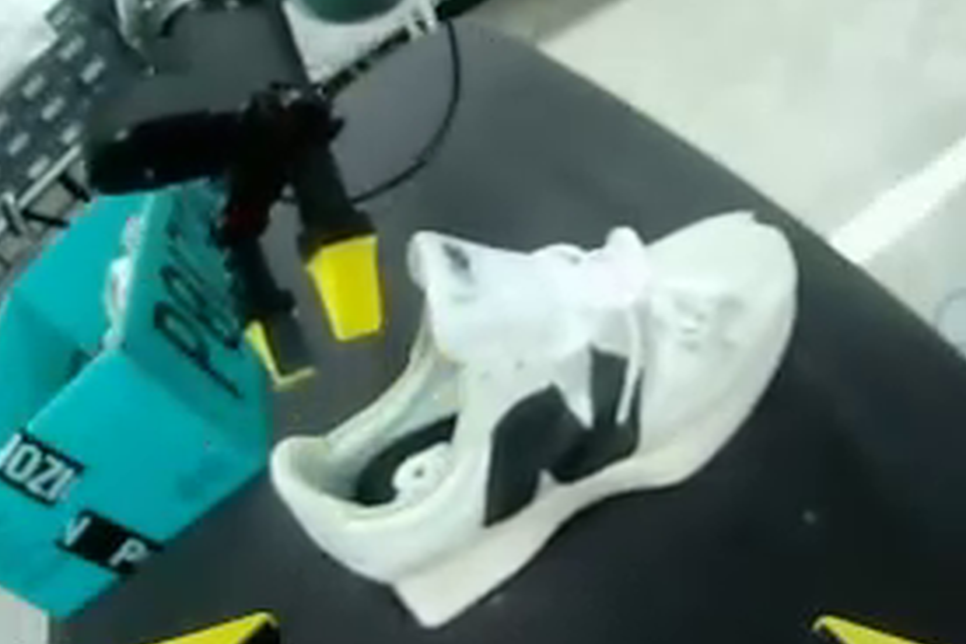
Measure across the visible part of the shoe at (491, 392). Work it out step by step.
Real size ~ 28.3 cm
Edges: (291, 513), (768, 227)
Size in the image = sqrt((768 - 291)**2 + (513 - 227)**2) = 556 px
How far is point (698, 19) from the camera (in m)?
2.28
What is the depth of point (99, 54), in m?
2.27
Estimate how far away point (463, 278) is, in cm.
31.2
